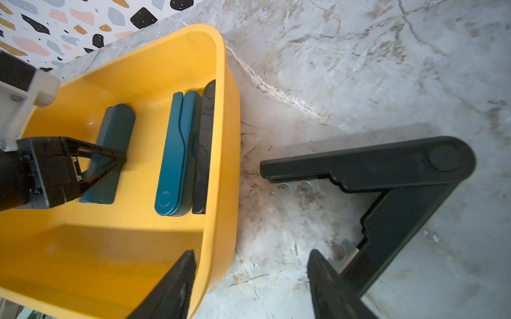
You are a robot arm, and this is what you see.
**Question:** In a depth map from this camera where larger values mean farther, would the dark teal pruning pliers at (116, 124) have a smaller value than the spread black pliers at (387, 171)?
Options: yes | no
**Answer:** no

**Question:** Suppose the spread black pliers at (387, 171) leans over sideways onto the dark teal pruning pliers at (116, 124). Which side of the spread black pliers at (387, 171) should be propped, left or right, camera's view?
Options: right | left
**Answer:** left

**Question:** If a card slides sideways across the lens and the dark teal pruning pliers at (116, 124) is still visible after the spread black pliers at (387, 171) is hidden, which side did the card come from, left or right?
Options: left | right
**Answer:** right

